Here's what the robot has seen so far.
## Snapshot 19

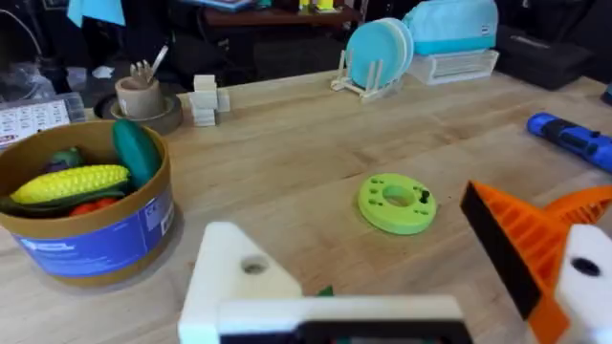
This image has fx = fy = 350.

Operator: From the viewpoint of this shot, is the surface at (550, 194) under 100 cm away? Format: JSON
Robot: {"answer": true}
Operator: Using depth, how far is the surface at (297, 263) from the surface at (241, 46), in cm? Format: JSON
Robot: {"answer_cm": 143.3}
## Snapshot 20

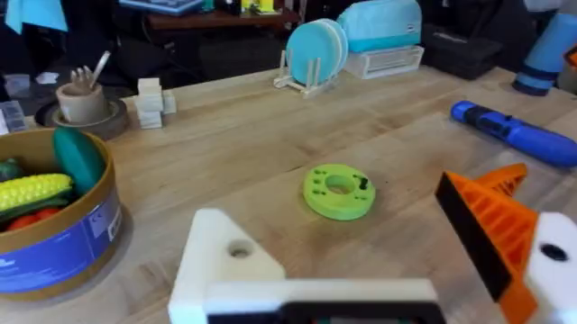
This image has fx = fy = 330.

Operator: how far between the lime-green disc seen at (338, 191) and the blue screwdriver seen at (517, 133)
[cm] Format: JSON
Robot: {"answer_cm": 33.8}
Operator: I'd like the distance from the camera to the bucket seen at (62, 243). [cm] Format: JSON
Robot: {"answer_cm": 25.5}
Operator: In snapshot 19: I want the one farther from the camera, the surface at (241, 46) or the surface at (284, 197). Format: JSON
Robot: {"answer": "surface at (241, 46)"}
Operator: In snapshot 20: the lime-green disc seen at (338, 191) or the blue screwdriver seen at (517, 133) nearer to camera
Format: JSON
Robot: {"answer": "lime-green disc"}
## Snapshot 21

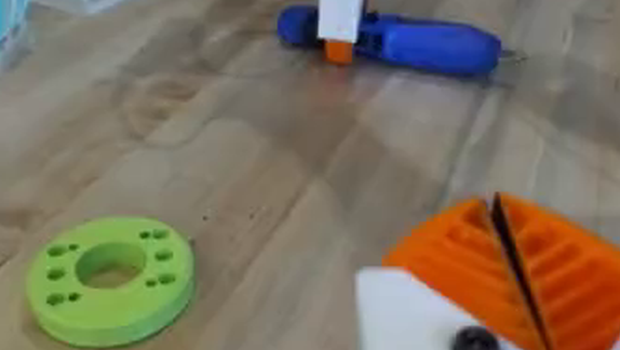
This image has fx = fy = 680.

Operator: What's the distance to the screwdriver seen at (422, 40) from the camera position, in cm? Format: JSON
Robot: {"answer_cm": 60.1}
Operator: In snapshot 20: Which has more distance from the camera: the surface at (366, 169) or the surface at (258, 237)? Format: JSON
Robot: {"answer": "surface at (366, 169)"}
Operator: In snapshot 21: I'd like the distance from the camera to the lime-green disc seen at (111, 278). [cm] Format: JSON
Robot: {"answer_cm": 40.1}
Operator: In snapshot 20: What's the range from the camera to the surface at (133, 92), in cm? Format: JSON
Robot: {"answer_cm": 185.8}
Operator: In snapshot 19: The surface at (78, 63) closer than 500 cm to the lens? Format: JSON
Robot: {"answer": true}
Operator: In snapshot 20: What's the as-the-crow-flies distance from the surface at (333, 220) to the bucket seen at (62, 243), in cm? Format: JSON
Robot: {"answer_cm": 26.9}
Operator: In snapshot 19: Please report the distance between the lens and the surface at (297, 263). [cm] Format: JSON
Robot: {"answer_cm": 35.1}
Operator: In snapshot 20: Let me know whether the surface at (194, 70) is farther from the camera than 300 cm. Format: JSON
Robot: {"answer": false}
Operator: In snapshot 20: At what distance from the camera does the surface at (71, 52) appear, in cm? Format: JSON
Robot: {"answer_cm": 163.1}
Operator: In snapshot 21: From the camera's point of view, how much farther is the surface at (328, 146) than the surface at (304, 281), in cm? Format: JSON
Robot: {"answer_cm": 11.7}
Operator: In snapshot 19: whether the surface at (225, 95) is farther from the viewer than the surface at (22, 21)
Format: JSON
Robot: {"answer": false}
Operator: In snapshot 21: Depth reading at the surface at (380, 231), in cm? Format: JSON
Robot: {"answer_cm": 44.4}
